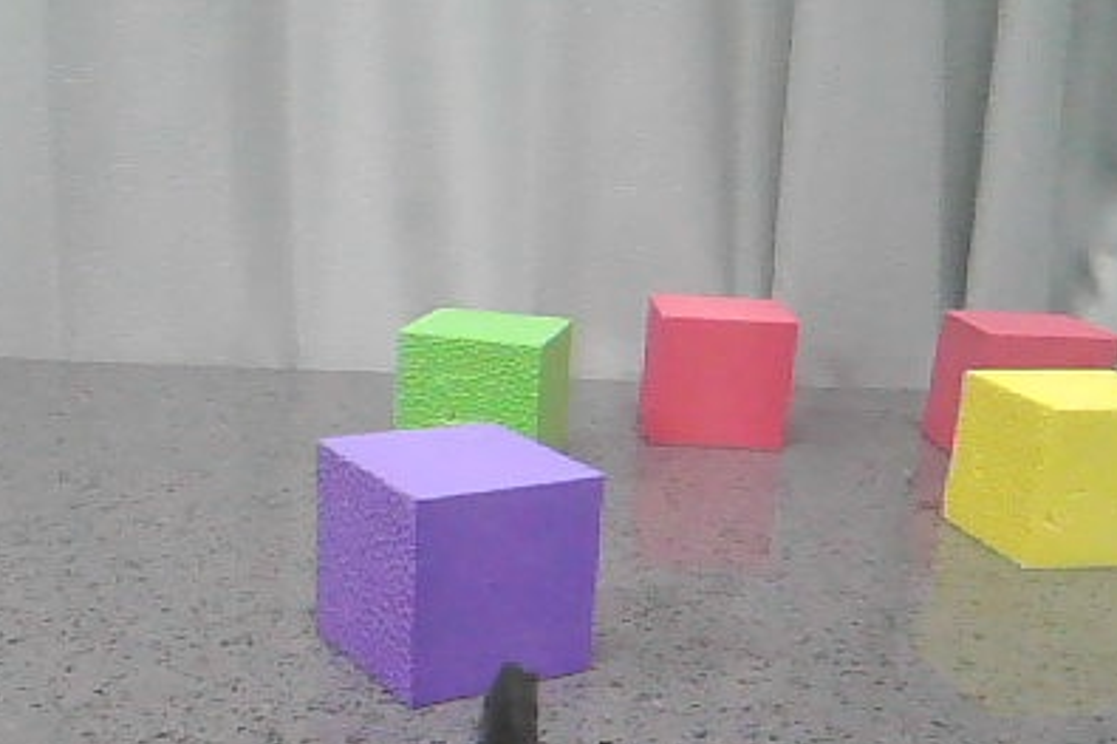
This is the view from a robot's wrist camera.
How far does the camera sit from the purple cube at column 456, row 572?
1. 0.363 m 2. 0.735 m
1

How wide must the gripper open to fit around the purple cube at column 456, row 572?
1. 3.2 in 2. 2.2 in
1

